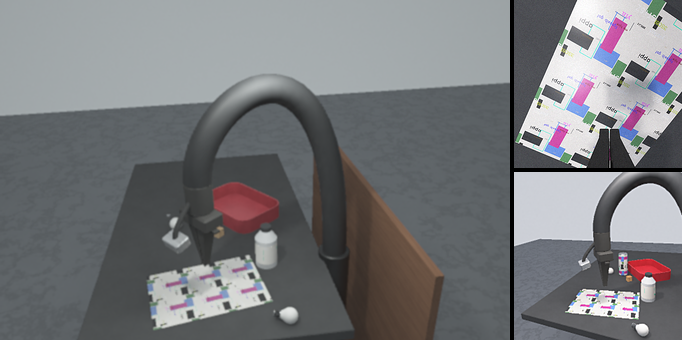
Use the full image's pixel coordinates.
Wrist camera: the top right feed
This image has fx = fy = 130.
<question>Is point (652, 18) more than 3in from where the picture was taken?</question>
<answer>Yes.</answer>
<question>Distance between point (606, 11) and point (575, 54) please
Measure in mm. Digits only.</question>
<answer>70</answer>
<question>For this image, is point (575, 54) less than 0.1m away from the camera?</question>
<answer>No.</answer>
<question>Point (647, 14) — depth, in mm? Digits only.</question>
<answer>159</answer>
